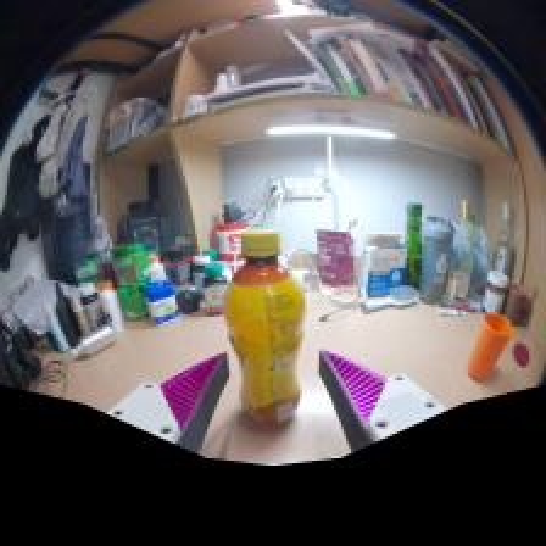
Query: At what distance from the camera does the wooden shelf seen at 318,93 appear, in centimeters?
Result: Approximately 27.7 cm.
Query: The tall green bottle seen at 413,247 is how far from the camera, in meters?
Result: Approximately 0.492 m.
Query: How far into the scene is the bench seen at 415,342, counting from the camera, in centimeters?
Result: Approximately 31.8 cm.
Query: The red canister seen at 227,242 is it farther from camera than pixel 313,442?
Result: Yes.
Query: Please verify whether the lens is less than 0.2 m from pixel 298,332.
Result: Yes.
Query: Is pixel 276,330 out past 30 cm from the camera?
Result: No.
